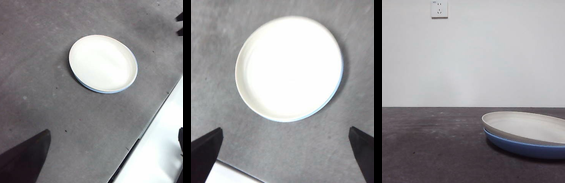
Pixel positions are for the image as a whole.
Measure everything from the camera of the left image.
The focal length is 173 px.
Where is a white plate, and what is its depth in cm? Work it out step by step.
Location: (103, 63)
Opposite edges: (70, 48), (134, 80)
Size in the image = sqrt((134 - 70)**2 + (80 - 48)**2) = 72 px
Physical size ~ 21.1 cm
Depth = focal length * physical size / size in the image = 173 * 21.1 / 72 = 50.7 cm
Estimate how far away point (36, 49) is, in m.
0.520
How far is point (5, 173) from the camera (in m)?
0.079
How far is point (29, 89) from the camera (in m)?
0.458
